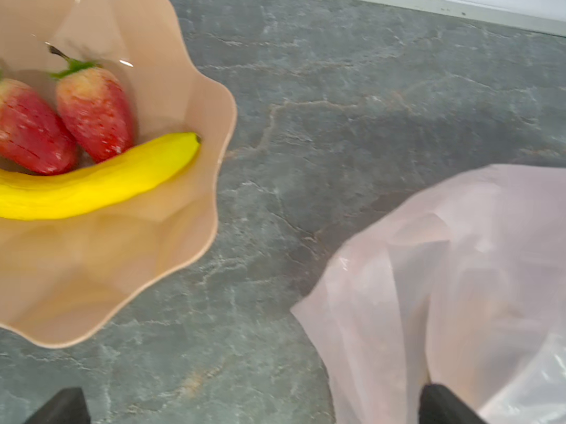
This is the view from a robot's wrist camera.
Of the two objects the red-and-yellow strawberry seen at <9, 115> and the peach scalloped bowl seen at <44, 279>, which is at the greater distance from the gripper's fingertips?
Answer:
The red-and-yellow strawberry
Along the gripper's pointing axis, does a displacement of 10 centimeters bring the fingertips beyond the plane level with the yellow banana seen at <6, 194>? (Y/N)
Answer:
N
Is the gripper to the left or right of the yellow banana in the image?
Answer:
Right
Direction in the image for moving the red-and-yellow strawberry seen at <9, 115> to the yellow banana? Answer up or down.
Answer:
Down
